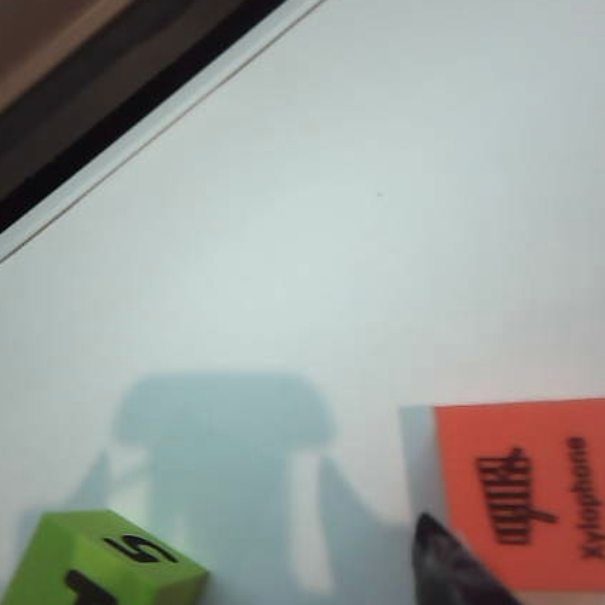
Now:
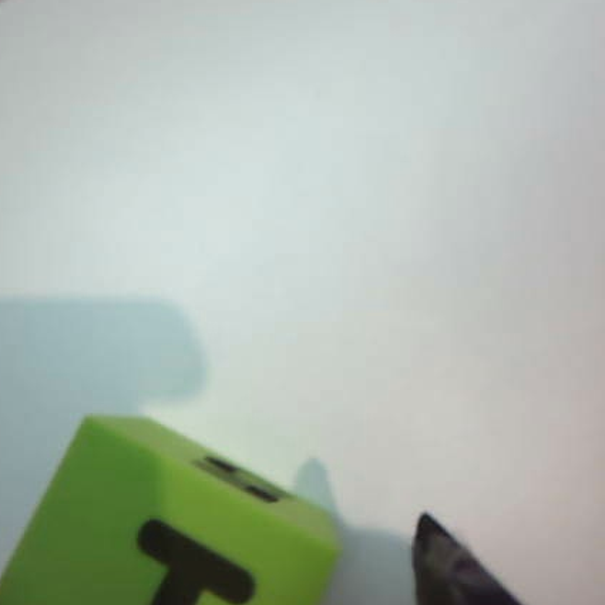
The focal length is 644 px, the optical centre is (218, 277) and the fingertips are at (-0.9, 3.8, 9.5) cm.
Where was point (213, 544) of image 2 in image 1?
[100, 583]
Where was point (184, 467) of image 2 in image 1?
[90, 544]
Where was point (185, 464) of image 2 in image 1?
[94, 542]
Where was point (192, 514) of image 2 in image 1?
[91, 568]
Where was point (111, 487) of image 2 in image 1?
[52, 552]
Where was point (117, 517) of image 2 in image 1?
[51, 569]
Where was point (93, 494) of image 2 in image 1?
[43, 556]
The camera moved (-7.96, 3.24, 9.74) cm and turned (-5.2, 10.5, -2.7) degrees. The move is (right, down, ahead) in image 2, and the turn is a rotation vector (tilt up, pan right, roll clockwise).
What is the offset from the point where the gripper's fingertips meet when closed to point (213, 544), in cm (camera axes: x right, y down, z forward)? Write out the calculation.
Match in image 1: (100, 583)
Lens distortion: small
Without the rotation = (100, 583) rotated by (5.2, -10.5, 2.7) degrees = (-34, 519)
Disparity in x = -34 - 213 = -247 px
Pixels from centre = -34 - 218 = -252 px
Depth = (focal length × move right - pixels from centre × move ahead) / disparity = (644 × (-7.96) - (-252) × 9.74) / (-247) = (-5126.24 - (-2454.48)) / (-247) = -2671.76 / (-247) = 10.8 cm
Right of the camera = (x - centre x) × depth / focal length = (213 - 218) × 10.8 / 644 = -0.1 cm
Down from the camera = (y - centre y) × depth / focal length = (544 - 277) × 10.8 / 644 = 4.5 cm
Offset = (right, down, depth) - fingertips = (-0.1, 4.5, 10.8) - (-0.9, 3.8, 9.5) = (0.8, 0.7, 1.3) cm
Between the fingers? maybe
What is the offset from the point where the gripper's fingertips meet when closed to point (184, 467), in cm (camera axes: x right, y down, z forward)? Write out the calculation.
Match in image 1: (90, 544)
Lens distortion: small
Without the rotation = (90, 544) rotated by (5.2, -10.5, 2.7) degrees = (-44, 481)
Disparity in x = -44 - 184 = -228 px
Pixels from centre = -44 - 218 = -262 px
Depth = (focal length × move right - pixels from centre × move ahead) / disparity = (644 × (-7.96) - (-262) × 9.74) / (-228) = (-5126.24 - (-2551.88)) / (-228) = -2574.36 / (-228) = 11.3 cm
Right of the camera = (x - centre x) × depth / focal length = (184 - 218) × 11.3 / 644 = -0.6 cm
Down from the camera = (y - centre y) × depth / focal length = (467 - 277) × 11.3 / 644 = 3.3 cm
Offset = (right, down, depth) - fingertips = (-0.6, 3.3, 11.3) - (-0.9, 3.8, 9.5) = (0.3, -0.5, 1.8) cm
Between the fingers? no
